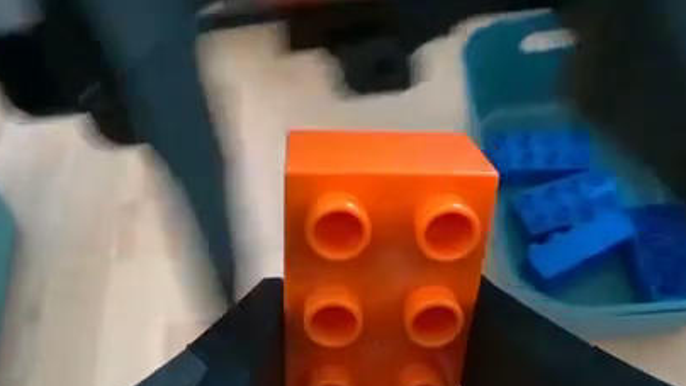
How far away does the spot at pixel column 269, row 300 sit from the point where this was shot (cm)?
~9.2 centimetres
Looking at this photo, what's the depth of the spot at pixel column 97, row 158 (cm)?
~44.4 centimetres
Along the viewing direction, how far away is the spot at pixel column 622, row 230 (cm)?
~33.4 centimetres
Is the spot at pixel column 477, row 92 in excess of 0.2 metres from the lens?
yes
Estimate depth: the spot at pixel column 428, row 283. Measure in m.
~0.086 metres
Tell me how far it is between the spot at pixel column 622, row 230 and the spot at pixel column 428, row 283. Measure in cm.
~29.3 centimetres
